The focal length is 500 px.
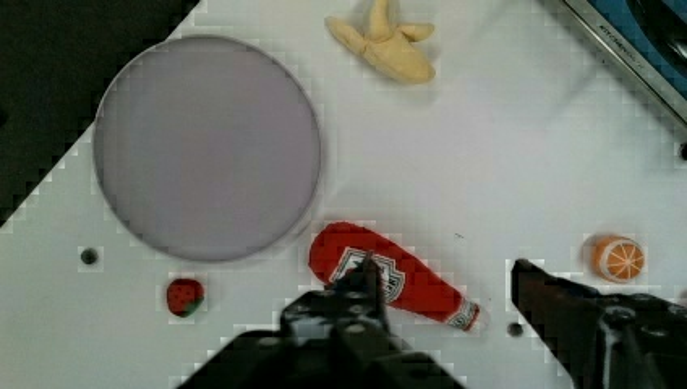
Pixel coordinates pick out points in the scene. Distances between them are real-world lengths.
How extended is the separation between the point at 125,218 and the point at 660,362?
1.847 feet

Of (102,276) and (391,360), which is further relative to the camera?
(102,276)

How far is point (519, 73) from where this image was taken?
587mm

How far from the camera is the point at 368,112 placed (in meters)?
0.58

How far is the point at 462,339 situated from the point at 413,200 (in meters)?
0.17

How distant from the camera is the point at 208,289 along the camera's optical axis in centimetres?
57.5

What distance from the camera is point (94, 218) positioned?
0.57 m

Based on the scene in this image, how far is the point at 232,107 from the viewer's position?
1.868ft

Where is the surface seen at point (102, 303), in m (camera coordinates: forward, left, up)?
(0.573, 0.283, -0.131)

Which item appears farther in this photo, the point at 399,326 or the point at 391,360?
the point at 399,326

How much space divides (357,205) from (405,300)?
121mm

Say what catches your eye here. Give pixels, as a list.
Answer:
- oven [640, 44]
- ketchup bottle [389, 276]

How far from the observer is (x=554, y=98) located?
0.59 meters

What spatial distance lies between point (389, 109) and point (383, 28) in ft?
0.29

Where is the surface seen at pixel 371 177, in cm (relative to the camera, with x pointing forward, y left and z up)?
(58.3, -2.4, 1.4)

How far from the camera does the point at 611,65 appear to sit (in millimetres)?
590

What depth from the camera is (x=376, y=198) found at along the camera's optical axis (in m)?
0.58
